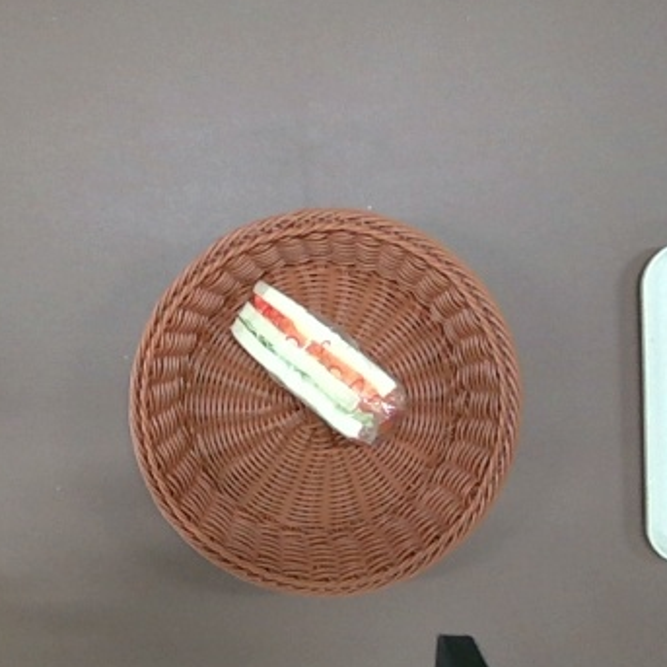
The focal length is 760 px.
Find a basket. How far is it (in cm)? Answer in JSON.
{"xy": [302, 510], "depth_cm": 62.0}
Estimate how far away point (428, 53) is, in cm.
58.0
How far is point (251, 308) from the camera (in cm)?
57.2
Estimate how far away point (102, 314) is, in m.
0.611
